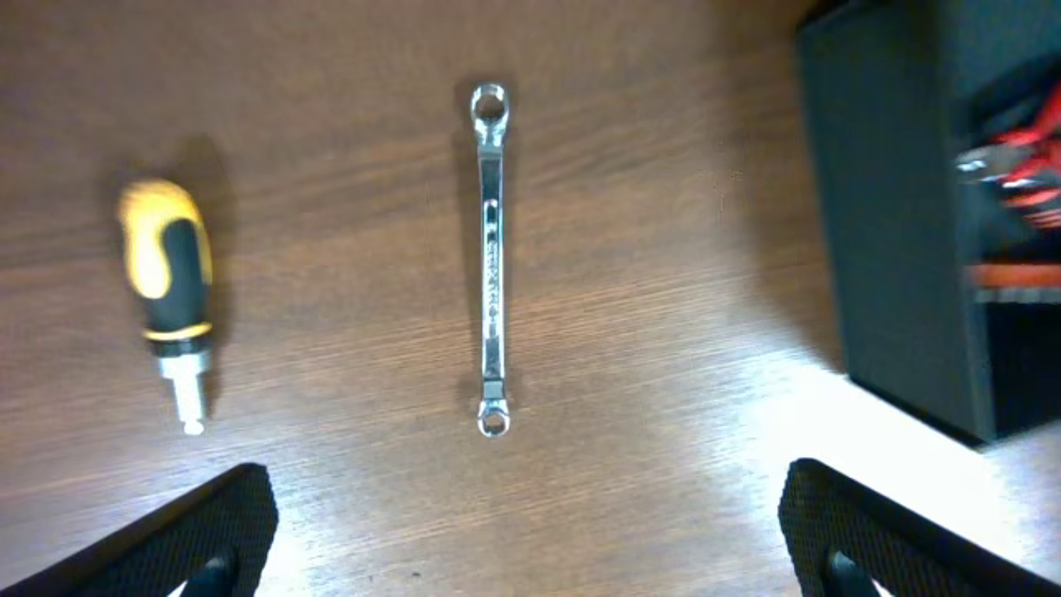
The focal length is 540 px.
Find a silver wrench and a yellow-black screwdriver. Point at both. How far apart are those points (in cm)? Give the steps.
Silver wrench: pixel (488, 98), depth ≈ 24.7 cm
Yellow-black screwdriver: pixel (168, 246), depth ≈ 22.2 cm
Gap in the image plane ≈ 14.8 cm
Depth gap = 24.7 - 22.2 = 2.5 cm
Distance = sqrt(gap in the image plane^2 + depth gap^2) = sqrt(14.8^2 + 2.5^2) = 15.0 cm
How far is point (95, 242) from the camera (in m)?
0.25
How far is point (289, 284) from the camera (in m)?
0.26
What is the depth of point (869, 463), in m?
0.30
